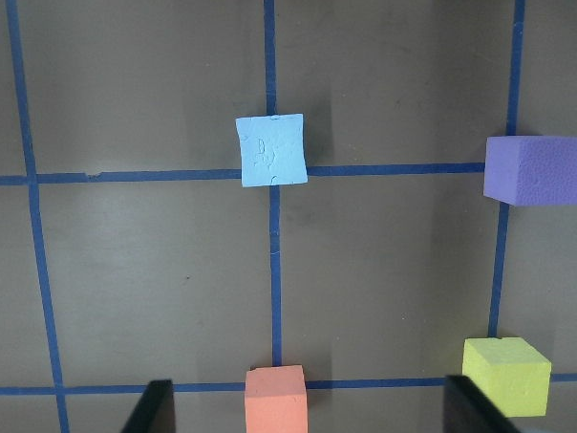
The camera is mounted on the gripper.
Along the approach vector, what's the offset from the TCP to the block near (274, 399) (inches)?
10.3 inches
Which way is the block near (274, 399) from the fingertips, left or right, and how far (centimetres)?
left 1.1 centimetres
